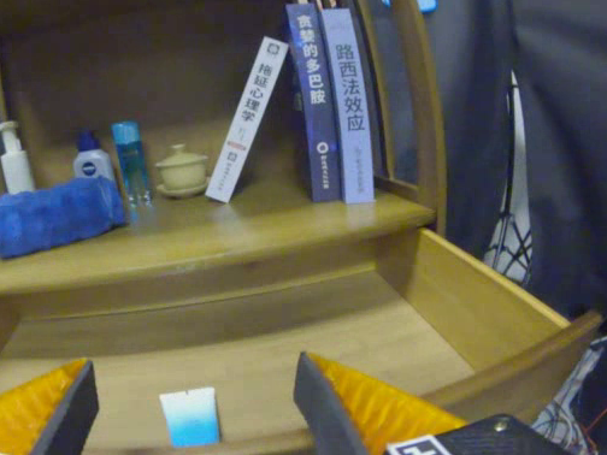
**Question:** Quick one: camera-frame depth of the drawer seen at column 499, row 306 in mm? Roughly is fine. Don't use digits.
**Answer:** two hundred ninety-four millimetres

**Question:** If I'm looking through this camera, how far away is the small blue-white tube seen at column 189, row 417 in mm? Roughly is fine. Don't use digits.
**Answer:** two hundred seventy-seven millimetres

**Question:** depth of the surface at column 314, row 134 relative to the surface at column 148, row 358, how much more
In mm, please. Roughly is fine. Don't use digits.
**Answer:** eighty millimetres

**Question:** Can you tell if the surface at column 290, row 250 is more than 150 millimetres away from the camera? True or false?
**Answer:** true

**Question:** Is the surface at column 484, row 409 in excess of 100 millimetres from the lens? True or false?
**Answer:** true

